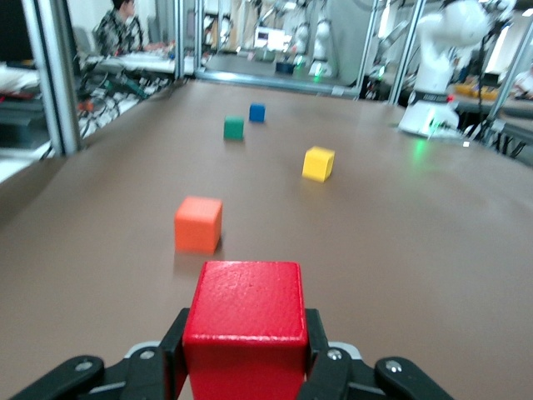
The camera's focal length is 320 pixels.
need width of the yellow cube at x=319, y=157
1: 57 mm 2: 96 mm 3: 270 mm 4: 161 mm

1: 57 mm

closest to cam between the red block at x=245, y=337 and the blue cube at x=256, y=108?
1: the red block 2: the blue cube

1: the red block

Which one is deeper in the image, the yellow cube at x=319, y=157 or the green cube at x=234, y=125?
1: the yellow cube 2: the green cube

2: the green cube

